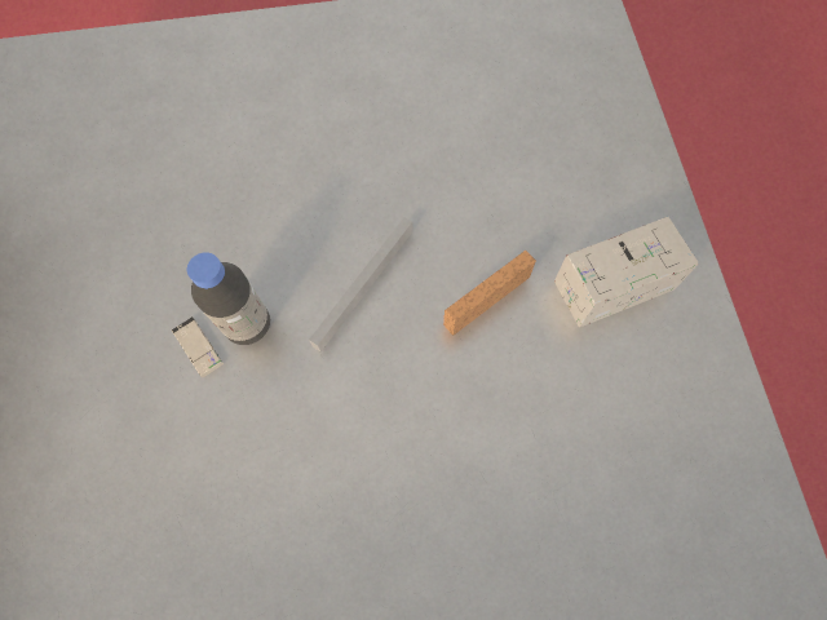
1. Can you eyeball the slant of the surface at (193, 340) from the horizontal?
0 deg
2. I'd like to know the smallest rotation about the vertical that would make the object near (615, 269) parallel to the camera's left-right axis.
22 deg
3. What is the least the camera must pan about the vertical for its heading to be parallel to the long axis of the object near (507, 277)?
55 deg
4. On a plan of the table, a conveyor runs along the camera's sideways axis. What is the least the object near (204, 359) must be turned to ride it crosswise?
34 deg
